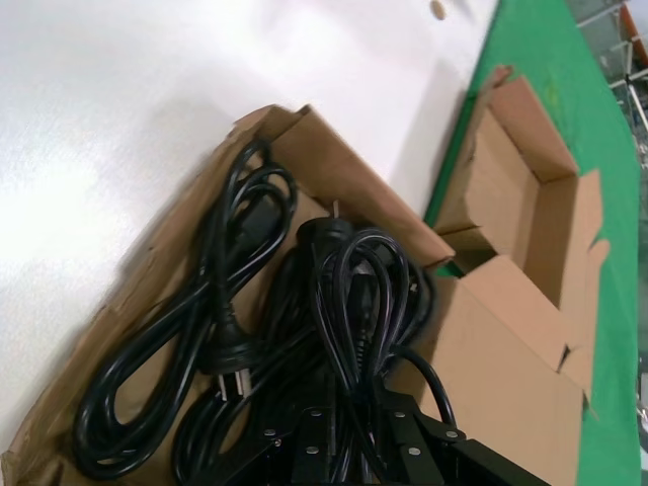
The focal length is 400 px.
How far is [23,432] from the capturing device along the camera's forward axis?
164mm

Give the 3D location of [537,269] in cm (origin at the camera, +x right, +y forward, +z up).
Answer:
(26.4, 49.5, -3.1)

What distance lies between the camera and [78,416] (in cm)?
17.5

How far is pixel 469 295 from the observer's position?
0.341m

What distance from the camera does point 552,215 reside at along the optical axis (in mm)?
531

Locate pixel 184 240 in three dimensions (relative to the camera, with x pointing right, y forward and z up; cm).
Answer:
(-8.2, 23.0, 0.3)

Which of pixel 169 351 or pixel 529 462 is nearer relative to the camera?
pixel 169 351

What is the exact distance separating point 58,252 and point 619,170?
99.7 centimetres

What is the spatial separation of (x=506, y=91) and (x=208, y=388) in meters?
0.475

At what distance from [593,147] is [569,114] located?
0.105 metres

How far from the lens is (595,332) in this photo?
2.040 feet

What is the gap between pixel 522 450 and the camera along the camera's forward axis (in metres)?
0.349

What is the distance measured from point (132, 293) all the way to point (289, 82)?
218 mm

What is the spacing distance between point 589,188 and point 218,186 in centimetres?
55.4

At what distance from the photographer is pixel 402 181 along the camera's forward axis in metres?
0.393

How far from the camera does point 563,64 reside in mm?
726

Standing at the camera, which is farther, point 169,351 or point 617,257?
point 617,257

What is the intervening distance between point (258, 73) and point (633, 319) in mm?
800

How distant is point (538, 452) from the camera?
14.20 inches

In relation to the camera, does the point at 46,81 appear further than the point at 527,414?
No

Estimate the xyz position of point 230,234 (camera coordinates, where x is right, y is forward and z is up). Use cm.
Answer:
(-5.9, 24.3, 0.7)

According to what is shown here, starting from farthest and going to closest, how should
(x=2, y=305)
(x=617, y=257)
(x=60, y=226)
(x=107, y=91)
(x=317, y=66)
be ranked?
(x=617, y=257)
(x=317, y=66)
(x=107, y=91)
(x=60, y=226)
(x=2, y=305)

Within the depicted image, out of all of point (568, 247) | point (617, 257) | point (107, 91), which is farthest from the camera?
point (617, 257)
